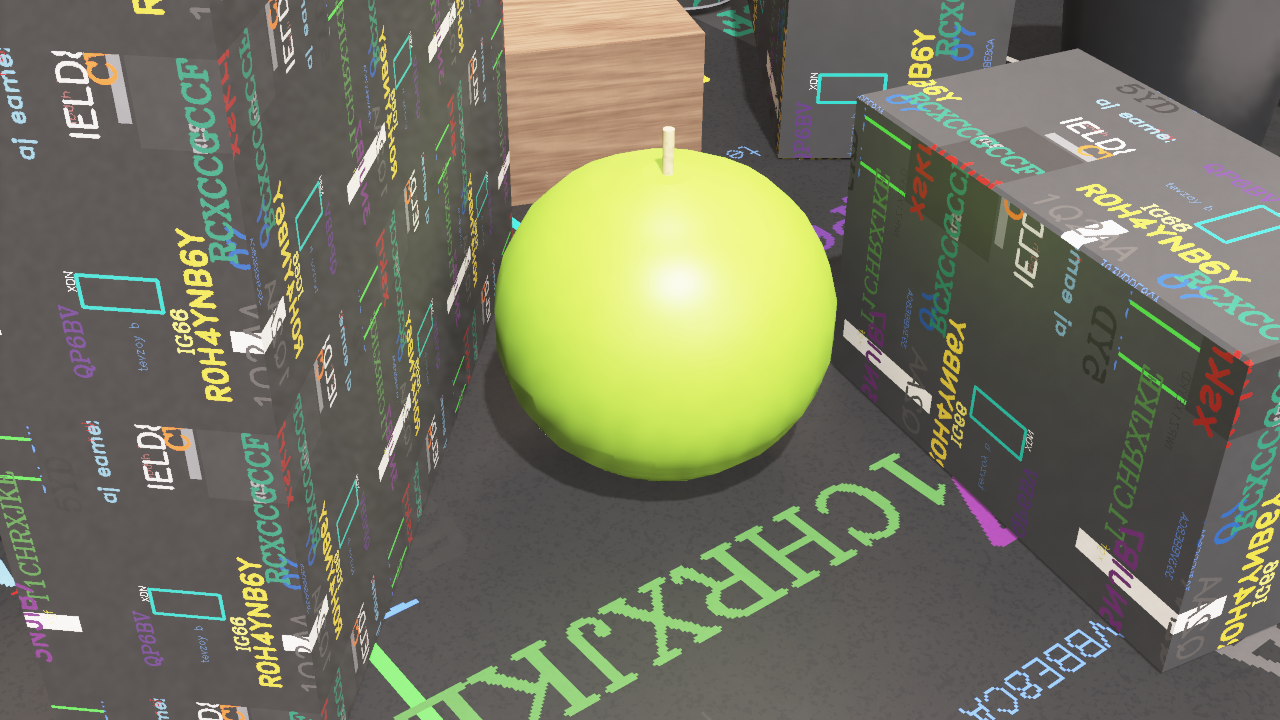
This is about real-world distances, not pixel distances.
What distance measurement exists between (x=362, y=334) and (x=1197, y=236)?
16.0 centimetres

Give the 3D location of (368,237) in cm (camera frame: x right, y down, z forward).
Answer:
(-5.0, -2.2, 27.7)

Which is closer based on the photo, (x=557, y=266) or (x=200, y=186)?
(x=200, y=186)

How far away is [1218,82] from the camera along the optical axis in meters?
0.424

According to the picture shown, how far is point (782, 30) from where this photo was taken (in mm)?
470

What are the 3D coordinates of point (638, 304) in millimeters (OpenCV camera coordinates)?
(0, -11, 304)

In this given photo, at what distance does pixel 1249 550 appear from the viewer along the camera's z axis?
0.950ft

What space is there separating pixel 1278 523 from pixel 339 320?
0.589 feet

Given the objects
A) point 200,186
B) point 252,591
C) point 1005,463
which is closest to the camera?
point 200,186

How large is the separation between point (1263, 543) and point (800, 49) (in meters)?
0.225

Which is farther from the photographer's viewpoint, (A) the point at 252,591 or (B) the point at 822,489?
(B) the point at 822,489

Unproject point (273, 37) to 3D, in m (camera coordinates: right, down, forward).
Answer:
(-0.053, -0.047, 0.220)

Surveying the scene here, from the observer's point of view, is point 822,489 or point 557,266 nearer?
point 557,266

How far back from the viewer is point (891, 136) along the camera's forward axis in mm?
337

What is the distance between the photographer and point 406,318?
1.017 feet

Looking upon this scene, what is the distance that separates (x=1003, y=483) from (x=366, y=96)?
160 millimetres

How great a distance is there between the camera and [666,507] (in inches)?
13.40

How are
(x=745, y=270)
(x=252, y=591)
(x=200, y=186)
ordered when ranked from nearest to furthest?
(x=200, y=186)
(x=252, y=591)
(x=745, y=270)

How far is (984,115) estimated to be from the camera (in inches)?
13.26

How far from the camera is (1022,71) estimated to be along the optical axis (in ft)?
1.171

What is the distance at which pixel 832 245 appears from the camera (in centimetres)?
43.8

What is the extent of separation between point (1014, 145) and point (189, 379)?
182 mm

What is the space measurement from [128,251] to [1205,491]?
189 mm
